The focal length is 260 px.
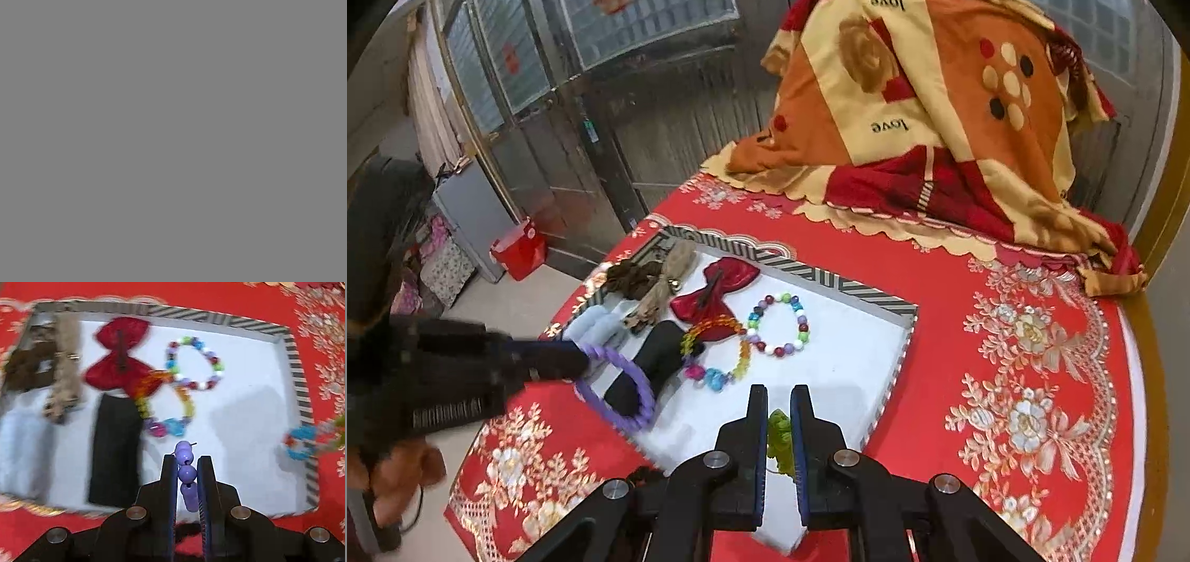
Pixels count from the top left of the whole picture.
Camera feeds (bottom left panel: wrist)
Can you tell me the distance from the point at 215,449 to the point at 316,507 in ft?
0.41

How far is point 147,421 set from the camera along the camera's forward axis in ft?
0.86

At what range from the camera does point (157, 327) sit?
30.6cm

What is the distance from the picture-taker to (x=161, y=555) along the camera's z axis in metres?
0.07

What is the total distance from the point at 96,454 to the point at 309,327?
36.9 cm

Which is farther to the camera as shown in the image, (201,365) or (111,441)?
(201,365)

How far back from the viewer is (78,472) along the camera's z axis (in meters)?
0.24

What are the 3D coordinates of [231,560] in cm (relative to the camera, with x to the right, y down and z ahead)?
(1.7, 4.1, 6.7)

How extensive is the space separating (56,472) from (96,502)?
0.06m

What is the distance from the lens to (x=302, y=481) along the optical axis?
9.74 inches

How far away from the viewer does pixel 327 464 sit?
0.910 ft

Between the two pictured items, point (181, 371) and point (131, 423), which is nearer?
point (131, 423)

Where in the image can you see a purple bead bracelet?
(187, 474)

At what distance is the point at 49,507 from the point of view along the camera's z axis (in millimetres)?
225

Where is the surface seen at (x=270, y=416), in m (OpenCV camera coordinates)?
(0.114, -0.006, 0.285)

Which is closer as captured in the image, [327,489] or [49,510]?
[49,510]

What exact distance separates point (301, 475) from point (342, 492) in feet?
0.28

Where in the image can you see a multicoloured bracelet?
(303, 441)

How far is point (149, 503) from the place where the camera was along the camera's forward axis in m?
0.09
